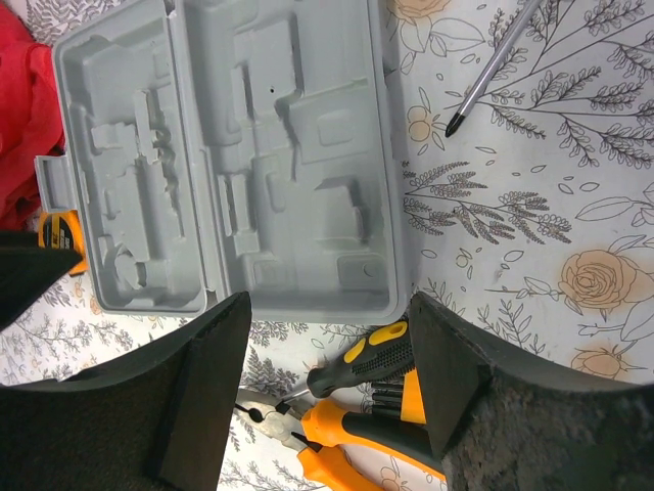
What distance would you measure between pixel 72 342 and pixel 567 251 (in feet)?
1.350

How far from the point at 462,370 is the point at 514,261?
114 mm

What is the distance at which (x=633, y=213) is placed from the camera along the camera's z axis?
162 millimetres

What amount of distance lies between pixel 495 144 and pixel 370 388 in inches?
5.77

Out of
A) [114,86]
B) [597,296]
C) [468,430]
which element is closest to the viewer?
[468,430]

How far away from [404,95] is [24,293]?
0.294 meters

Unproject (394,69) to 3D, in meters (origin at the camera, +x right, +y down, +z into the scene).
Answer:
(0.032, -0.090, 0.198)

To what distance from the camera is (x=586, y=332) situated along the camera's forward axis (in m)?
0.176

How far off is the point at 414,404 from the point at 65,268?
277mm

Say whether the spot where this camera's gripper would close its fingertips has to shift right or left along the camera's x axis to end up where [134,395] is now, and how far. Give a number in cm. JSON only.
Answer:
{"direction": "left", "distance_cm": 3.1}

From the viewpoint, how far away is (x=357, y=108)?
0.209 metres

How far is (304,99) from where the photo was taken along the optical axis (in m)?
0.224

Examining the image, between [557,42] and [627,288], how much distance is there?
0.107 metres

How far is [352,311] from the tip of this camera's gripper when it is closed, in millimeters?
57

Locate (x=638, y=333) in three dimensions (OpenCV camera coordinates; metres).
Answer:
(0.130, 0.035, 0.167)

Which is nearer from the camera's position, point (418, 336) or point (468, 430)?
point (468, 430)

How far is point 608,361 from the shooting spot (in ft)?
0.568

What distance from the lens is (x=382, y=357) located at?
19.6cm

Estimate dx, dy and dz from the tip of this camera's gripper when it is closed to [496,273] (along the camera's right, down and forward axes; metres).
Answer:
(0.079, -0.007, 0.041)

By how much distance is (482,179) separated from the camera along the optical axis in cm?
18.7

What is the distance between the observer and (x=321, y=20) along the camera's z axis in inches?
8.34

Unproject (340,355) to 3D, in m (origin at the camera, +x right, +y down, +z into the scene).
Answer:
(0.006, 0.062, 0.237)

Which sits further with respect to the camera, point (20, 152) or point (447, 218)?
point (20, 152)

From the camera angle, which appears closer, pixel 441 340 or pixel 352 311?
pixel 441 340

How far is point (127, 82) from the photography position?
289mm

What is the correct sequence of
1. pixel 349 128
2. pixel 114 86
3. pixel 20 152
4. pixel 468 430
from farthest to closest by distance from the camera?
pixel 20 152
pixel 114 86
pixel 349 128
pixel 468 430

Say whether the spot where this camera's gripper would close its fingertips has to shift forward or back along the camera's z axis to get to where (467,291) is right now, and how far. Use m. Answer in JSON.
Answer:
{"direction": "forward", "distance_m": 0.048}
